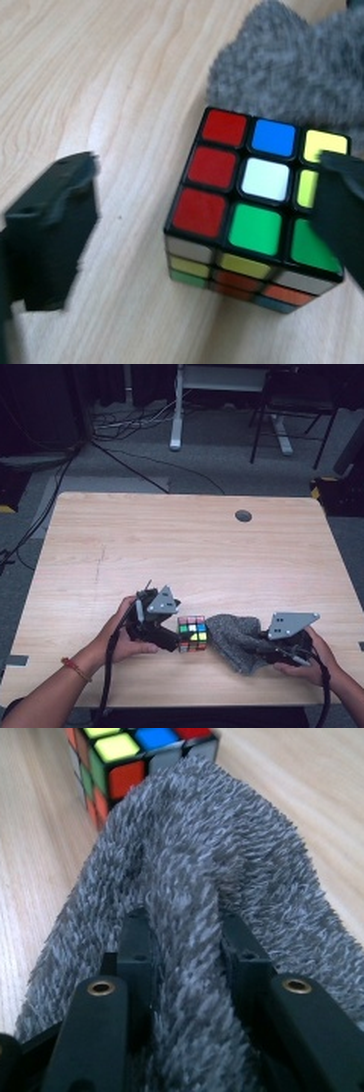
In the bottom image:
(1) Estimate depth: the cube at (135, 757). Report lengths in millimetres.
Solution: 134
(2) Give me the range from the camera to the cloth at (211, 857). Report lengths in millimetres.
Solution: 92
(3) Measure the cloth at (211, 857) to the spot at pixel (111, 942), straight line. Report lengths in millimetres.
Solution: 37
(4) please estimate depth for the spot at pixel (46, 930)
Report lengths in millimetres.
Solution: 148
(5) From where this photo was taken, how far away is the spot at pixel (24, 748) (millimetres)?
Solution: 214
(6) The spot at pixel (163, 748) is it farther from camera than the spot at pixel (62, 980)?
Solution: yep
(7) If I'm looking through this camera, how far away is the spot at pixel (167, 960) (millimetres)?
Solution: 77
